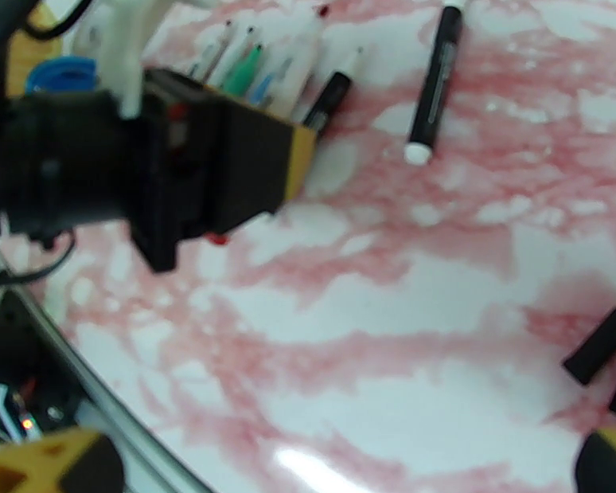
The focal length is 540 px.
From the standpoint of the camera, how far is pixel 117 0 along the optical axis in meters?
0.180

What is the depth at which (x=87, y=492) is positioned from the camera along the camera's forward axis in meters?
0.084

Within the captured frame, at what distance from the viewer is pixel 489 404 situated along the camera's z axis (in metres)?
0.239

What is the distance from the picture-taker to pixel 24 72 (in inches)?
24.66

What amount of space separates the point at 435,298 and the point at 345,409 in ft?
0.253

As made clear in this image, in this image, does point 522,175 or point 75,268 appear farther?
point 75,268

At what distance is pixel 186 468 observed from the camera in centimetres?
32.1

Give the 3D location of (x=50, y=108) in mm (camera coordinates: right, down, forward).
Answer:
(-99, -51, 180)

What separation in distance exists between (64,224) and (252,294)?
163 millimetres

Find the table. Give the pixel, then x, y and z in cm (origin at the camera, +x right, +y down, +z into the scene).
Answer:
(381, 468), at (3.6, 11.5, 25.6)

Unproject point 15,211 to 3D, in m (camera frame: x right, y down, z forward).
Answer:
(-0.109, -0.011, 0.174)

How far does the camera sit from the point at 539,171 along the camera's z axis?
26.2cm

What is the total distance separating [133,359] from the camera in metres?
0.377

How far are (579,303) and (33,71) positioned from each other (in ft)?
1.630

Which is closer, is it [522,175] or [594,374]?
[594,374]

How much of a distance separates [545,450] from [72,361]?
0.371 metres

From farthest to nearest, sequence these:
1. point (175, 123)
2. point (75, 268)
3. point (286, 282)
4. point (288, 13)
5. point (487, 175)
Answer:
point (75, 268), point (288, 13), point (286, 282), point (487, 175), point (175, 123)

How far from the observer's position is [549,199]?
254mm
